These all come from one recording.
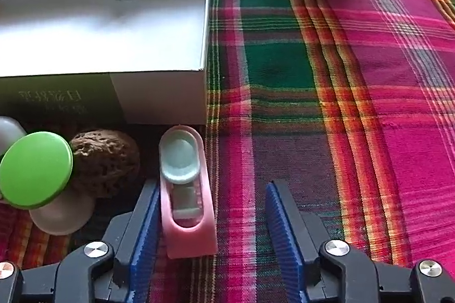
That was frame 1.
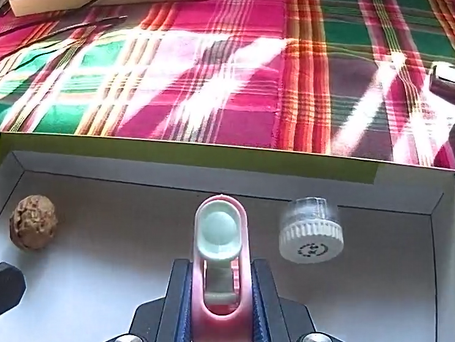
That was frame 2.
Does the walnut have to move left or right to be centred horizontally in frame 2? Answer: right
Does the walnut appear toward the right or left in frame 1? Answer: left
